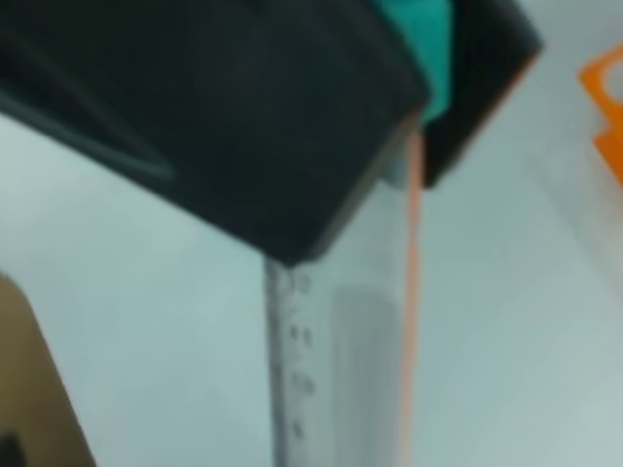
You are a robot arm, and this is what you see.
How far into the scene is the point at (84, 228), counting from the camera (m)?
0.429
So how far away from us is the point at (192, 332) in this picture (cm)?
40.2
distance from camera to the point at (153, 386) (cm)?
40.1
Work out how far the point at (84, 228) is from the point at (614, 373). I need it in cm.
20.7
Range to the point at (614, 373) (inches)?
13.9
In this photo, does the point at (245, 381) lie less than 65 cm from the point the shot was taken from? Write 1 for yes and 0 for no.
1
